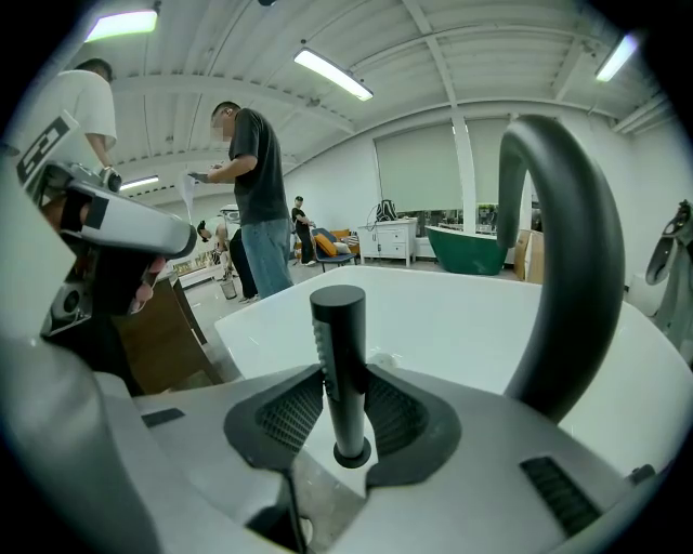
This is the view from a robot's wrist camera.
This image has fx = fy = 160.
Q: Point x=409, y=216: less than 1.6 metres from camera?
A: no
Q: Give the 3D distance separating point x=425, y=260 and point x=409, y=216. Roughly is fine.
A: 0.9 metres
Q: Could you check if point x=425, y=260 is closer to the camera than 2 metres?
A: no
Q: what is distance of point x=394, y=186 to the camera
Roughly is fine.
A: 2.8 metres
